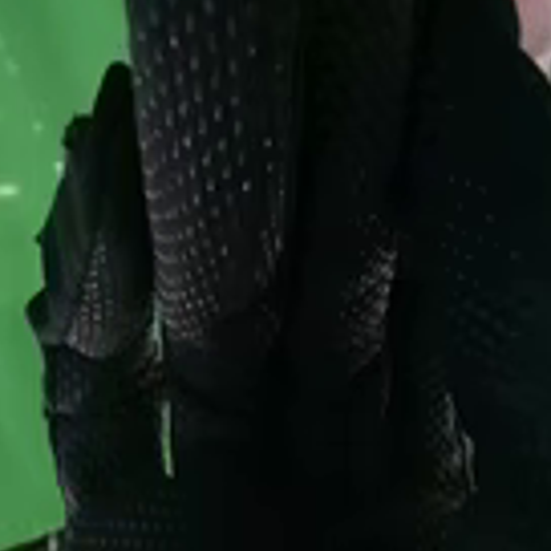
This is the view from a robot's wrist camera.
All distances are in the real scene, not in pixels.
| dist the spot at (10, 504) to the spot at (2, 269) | 15.2 inches |
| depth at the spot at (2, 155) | 41.1 inches |
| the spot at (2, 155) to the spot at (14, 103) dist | 3.0 inches |
